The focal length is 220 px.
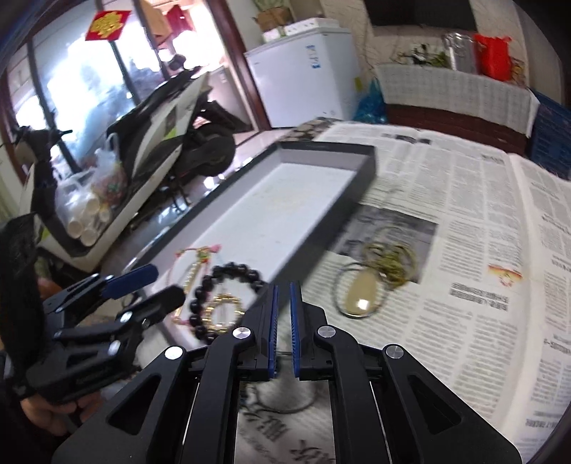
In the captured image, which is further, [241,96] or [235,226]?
[241,96]

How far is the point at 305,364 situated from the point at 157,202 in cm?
132.8

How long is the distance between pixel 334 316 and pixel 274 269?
0.075 m

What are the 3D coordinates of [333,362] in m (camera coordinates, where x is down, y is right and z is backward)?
(0.044, 0.017, -0.067)

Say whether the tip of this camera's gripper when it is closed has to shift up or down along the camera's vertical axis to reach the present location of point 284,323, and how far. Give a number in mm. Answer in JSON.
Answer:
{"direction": "down", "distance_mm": 35}

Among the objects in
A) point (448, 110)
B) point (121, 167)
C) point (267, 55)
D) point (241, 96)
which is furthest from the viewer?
point (241, 96)

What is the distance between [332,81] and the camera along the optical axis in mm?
1285

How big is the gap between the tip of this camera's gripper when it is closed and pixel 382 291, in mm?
84

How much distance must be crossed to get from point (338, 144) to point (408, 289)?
0.211 m

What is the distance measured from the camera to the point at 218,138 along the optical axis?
1.299 meters

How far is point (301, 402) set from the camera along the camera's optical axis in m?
0.120

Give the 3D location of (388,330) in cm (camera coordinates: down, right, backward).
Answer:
(6.9, 7.6, -13.9)

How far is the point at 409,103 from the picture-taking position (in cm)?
120.6

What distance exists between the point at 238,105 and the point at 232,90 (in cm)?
20.3

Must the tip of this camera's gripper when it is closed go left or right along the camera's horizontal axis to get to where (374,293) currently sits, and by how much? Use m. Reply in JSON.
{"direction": "right", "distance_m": 0.070}

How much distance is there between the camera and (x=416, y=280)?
15.7 cm

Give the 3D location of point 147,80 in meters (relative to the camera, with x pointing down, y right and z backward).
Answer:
(-1.222, -1.087, -1.142)

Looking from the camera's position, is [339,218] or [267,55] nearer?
[339,218]

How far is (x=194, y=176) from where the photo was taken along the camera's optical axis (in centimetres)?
137.1

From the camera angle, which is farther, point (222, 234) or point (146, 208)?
point (146, 208)

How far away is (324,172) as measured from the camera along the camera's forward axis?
0.307 metres

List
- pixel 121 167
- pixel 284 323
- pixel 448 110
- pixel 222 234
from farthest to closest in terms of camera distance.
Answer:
pixel 448 110, pixel 121 167, pixel 222 234, pixel 284 323

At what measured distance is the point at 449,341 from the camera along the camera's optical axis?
0.367ft

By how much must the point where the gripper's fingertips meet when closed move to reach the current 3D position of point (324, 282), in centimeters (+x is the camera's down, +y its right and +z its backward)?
(0.4, 3.2, -5.8)

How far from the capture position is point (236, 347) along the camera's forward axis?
7.1 cm

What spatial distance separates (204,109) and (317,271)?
1.389 meters

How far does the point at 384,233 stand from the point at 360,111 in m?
1.791
